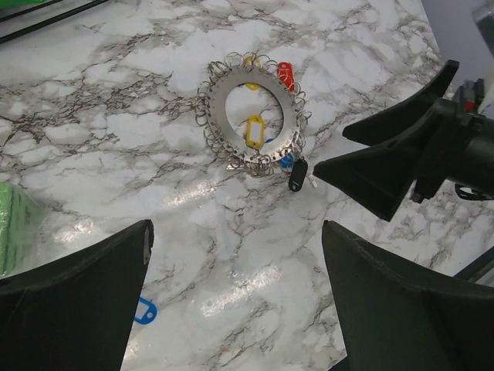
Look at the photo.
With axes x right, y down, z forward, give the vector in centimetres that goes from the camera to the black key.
(6.9, -2.4, 42.0)

